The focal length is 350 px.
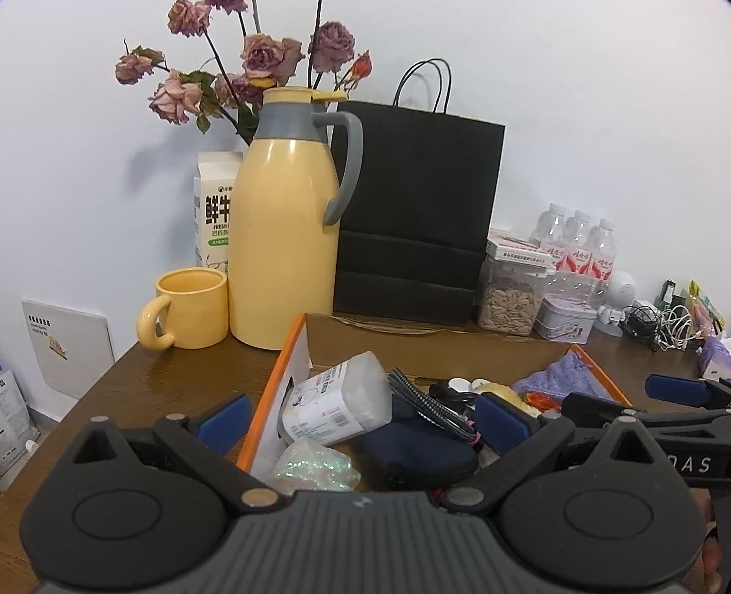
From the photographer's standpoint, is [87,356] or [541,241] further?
[87,356]

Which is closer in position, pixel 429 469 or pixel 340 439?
pixel 429 469

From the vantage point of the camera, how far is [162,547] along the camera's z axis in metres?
0.04

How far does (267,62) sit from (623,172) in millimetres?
692

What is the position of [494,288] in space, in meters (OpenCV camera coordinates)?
(0.204, -0.015, 0.530)

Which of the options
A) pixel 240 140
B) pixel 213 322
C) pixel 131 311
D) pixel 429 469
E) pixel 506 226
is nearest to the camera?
pixel 429 469

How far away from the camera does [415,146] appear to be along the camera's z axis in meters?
0.47

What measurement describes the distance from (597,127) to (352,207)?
20.67 inches

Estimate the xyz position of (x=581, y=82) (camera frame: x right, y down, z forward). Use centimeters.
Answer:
(42.3, -42.6, 49.8)

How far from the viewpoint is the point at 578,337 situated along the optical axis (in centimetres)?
54.1

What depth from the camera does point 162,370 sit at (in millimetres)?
344

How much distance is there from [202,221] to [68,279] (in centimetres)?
60.1

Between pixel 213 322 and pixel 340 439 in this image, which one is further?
pixel 213 322

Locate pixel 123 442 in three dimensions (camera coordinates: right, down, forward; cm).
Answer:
(-6.2, 3.7, 6.9)

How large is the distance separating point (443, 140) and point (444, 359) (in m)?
0.31

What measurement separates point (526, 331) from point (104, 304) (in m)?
0.93

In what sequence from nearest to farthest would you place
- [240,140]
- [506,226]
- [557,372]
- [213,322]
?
[557,372], [213,322], [240,140], [506,226]

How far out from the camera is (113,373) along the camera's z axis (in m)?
0.32

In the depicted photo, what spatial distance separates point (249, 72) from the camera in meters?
0.34

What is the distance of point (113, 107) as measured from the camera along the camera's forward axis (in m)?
0.53

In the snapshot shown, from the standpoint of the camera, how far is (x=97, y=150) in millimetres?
564

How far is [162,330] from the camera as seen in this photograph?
1.257ft

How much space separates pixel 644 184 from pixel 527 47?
386mm
